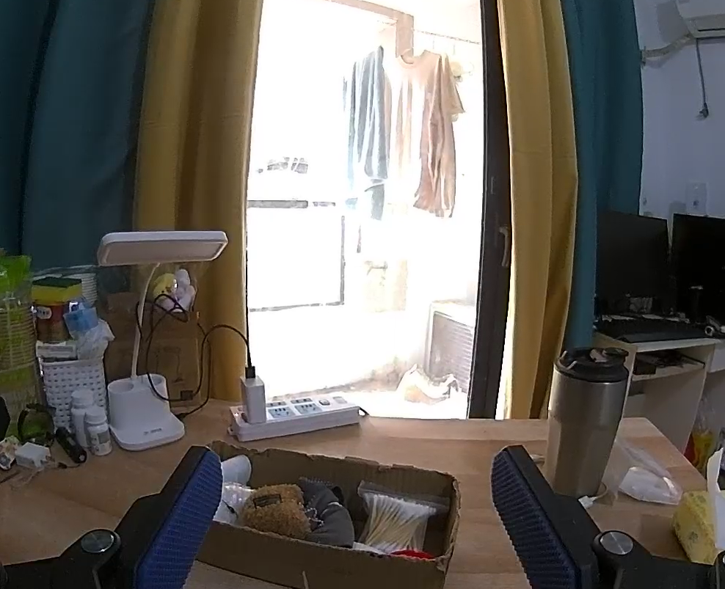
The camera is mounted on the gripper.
Going straight from the steel tumbler located at (585,422) to the brown fuzzy toy located at (276,508) covers 12.8 inches.
Looking through the camera, the spot at (12,409) is about 19.1 inches away.
Of the two, the brown fuzzy toy located at (276,508) and the white desk lamp located at (147,422), the farther is the white desk lamp.
The estimated distance from the white power strip located at (292,417) to the yellow tissue pack located at (721,529) is 22.1 inches.
Between the steel tumbler located at (585,422) and the yellow tissue pack located at (721,529), the one lying at greater depth is the steel tumbler.
In this photo, of the spot at (584,109) and the spot at (425,385), the one closer to the camera is the spot at (584,109).
Of the white power strip located at (292,417) and the spot at (332,563), the one nearer the lens is the spot at (332,563).
